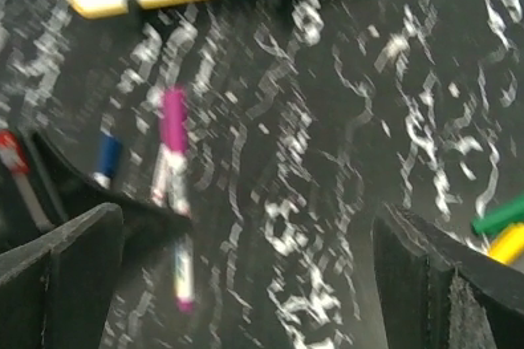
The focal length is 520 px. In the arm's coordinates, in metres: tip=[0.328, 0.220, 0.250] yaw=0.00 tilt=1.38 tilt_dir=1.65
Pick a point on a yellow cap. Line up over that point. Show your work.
Yellow cap: at (518, 235)
Going straight down, the gripper lands at: (384, 334)
Error right in the image ≈ 0.093 m
Error up in the image ≈ 0.053 m
Image right, in the arm's axes = (cos(yaw), sin(yaw)) = (cos(0.00), sin(0.00)) = (1.000, 0.000)
Image up, in the arm's axes = (-sin(yaw), cos(yaw)) = (0.000, 1.000)
Move = error right × image right + error up × image up = 0.093 × (1.000, 0.000) + 0.053 × (0.000, 1.000) = (0.093, 0.053) m
New position = tip + move = (0.328, 0.220) + (0.093, 0.053) = (0.421, 0.273) m
Distance to move = √(0.093² + 0.053²) = 0.107 m
Already lined up (within 0.02 m)? 0.107 ≥ 0.02, so no
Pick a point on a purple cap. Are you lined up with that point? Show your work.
Purple cap: at (173, 129)
Going straight down, the gripper lands at: (384, 334)
Error right in the image ≈ -0.168 m
Error up in the image ≈ 0.187 m
Image right, in the arm's axes = (cos(yaw), sin(yaw)) = (cos(0.00), sin(0.00)) = (1.000, 0.000)
Image up, in the arm's axes = (-sin(yaw), cos(yaw)) = (0.000, 1.000)
Move = error right × image right + error up × image up = -0.168 × (1.000, 0.000) + 0.187 × (0.000, 1.000) = (-0.168, 0.187) m
New position = tip + move = (0.328, 0.220) + (-0.168, 0.187) = (0.160, 0.407) m
Distance to move = √((-0.168)² + 0.187²) = 0.251 m
Lined up (within 0.02 m)? 0.251 ≥ 0.02, so no
